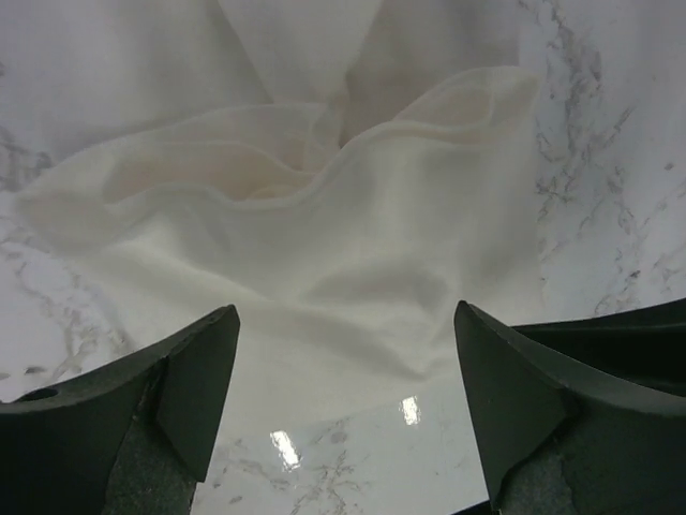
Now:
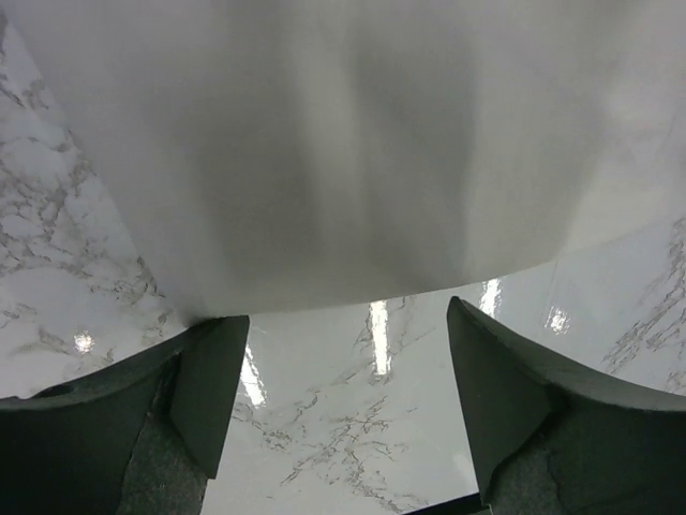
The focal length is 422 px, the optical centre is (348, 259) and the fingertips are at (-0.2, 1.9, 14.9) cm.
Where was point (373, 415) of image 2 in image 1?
[341, 463]
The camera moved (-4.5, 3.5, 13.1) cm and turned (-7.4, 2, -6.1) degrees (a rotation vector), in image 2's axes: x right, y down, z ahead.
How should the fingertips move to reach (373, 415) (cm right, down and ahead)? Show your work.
Same point in image 1: (341, 463)
Lens distortion: small
Without the rotation = (341, 463) rotated by (7.4, -2, 6.1) degrees = (309, 397)
Disparity in x = 309 − 373 = -64 px
Pixels from centre = 309 − 348 = -39 px
Depth = (focal length × move right − pixels from centre × move ahead) / disparity = (422 × (-4.5) − (-39) × 13.1) / (-64) = (-1899 − (-510.9)) / (-64) = -1388.1 / (-64) = 21.7 cm
Right of the camera = (x − centre x) × depth / focal length = (373 − 348) × 21.7 / 422 = 1.3 cm
Down from the camera = (y − centre y) × depth / focal length = (415 − 259) × 21.7 / 422 = 8.0 cm
From the fingertips = (right, down, depth) − fingertips = (1.3, 8.0, 21.7) − (-0.2, 1.9, 14.9) = (1.5, 6.1, 6.8) cm
Is that point where the fingertips would close? no
